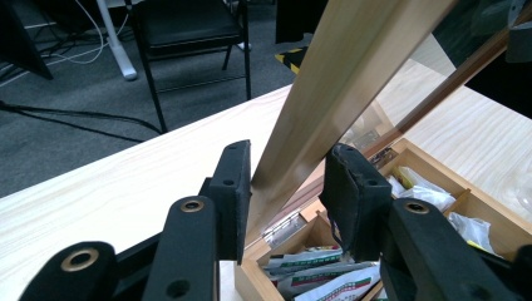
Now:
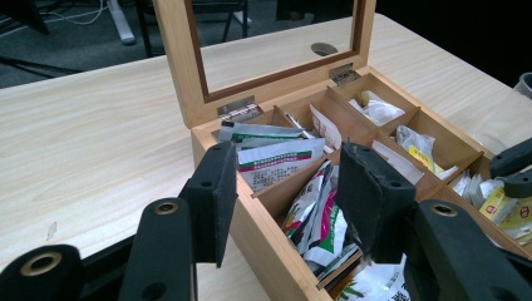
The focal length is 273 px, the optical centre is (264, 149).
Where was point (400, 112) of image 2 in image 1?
[450, 199]
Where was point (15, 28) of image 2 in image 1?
[18, 74]
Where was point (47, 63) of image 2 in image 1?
[52, 107]
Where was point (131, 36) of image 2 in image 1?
[133, 72]
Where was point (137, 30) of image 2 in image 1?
[138, 65]
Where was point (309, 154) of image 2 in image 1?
[368, 281]
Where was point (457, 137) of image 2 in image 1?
[519, 227]
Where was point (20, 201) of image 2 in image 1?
out of view
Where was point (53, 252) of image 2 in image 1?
on the gripper
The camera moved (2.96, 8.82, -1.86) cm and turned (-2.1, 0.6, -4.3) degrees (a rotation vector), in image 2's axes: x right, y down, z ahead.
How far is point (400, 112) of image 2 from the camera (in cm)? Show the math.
In image 1: (450, 199)
Lens distortion: small
Without the rotation = (450, 199) rotated by (2.1, -0.6, 4.3) degrees = (441, 202)
Parallax in y = 202 - 112 = 90 px
Pixels from centre = 202 - 149 = 53 px
Depth = (focal length * move down - pixels from centre * move ahead) / parallax = (273 * 8.82 - 53 * (-1.86)) / 90 = (2407.86 - (-98.58)) / 90 = 2506.44 / 90 = 27.8 cm
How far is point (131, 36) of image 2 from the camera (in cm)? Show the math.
In image 1: (133, 72)
Lens distortion: small
Without the rotation = (133, 72) rotated by (2.1, -0.6, 4.3) degrees = (135, 51)
Parallax in y = 51 - 36 = 15 px
Pixels from centre = 51 - 149 = -98 px
Depth = (focal length * move down - pixels from centre * move ahead) / parallax = (273 * 8.82 - (-98) * (-1.86)) / 15 = (2407.86 - 182.28) / 15 = 2225.58 / 15 = 148.4 cm
